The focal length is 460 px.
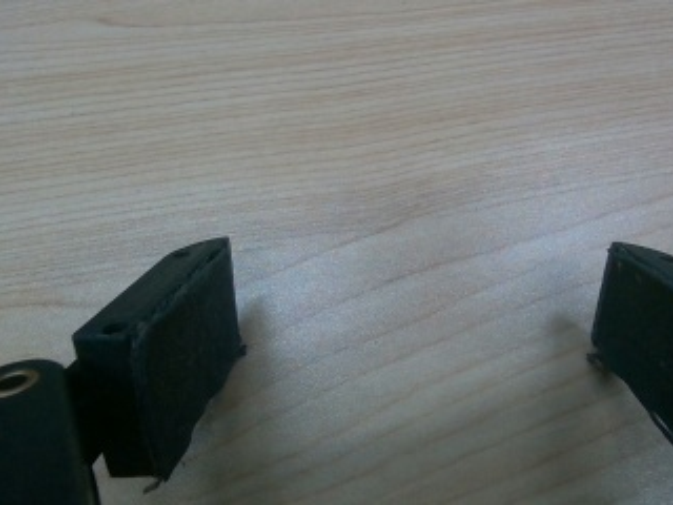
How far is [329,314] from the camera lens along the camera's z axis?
10.5 cm

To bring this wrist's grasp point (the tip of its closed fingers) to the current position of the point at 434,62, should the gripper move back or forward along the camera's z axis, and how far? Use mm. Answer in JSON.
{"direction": "forward", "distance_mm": 26}

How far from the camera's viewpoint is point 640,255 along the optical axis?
0.253 feet

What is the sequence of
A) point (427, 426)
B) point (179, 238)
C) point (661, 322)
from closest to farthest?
point (661, 322) → point (427, 426) → point (179, 238)

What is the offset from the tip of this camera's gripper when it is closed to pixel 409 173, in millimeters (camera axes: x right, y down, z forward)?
(0, -28, 8)

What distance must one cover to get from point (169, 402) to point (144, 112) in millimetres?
98

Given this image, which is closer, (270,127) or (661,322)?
(661,322)

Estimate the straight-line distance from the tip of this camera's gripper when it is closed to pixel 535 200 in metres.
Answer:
0.038

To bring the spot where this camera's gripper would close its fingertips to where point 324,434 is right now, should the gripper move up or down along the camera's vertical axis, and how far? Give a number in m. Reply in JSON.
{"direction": "down", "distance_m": 0.029}

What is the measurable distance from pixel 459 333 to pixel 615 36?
4.47 inches

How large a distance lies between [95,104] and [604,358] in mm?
151

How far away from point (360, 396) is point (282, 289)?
0.100ft

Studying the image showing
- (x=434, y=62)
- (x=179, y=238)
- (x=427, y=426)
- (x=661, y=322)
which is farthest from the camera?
(x=434, y=62)

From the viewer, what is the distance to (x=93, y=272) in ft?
0.375

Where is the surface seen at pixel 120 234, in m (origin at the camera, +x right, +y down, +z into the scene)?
(-0.053, -0.004, 0.119)

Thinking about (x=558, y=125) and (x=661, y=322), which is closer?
(x=661, y=322)

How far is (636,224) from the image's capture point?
10.9cm

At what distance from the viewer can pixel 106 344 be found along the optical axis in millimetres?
61

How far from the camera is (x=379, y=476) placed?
0.089 meters

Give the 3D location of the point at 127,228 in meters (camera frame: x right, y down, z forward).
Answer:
(-0.052, -0.006, 0.119)

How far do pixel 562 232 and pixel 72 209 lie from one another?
0.125m

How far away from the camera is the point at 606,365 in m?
0.093

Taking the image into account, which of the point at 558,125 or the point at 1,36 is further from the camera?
the point at 1,36

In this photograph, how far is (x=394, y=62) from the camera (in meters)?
0.139

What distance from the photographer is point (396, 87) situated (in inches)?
5.29

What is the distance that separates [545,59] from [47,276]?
5.91 inches

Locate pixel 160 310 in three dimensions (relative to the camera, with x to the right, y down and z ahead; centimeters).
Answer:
(-2.5, 0.8, 6.7)
